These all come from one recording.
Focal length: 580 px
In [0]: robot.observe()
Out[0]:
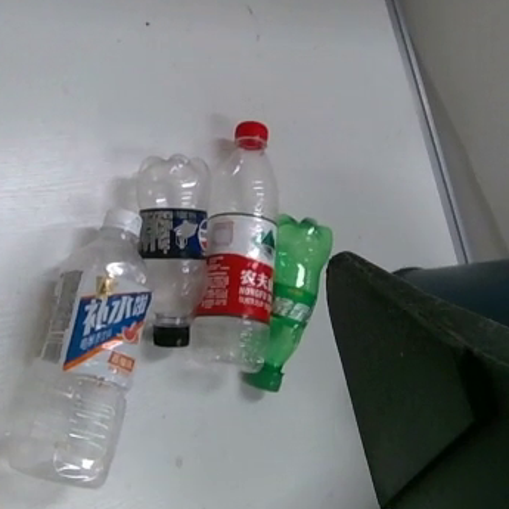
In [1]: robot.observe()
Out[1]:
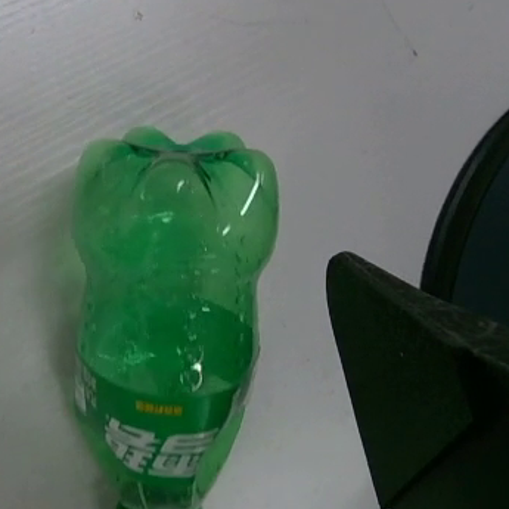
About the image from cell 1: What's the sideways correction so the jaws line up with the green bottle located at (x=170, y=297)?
0.2 in right.
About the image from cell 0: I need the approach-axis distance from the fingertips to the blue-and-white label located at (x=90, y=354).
Looks like 3.2 in.
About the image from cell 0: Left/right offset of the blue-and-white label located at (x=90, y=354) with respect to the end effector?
Just about 1.9 in left.
